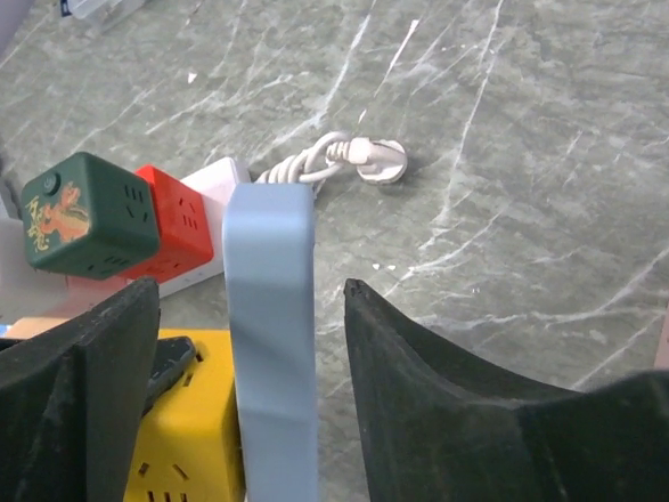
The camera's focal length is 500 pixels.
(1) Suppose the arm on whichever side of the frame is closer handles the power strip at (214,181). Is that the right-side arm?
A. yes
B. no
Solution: B. no
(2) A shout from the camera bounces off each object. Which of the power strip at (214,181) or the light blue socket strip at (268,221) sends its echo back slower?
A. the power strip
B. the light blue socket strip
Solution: A. the power strip
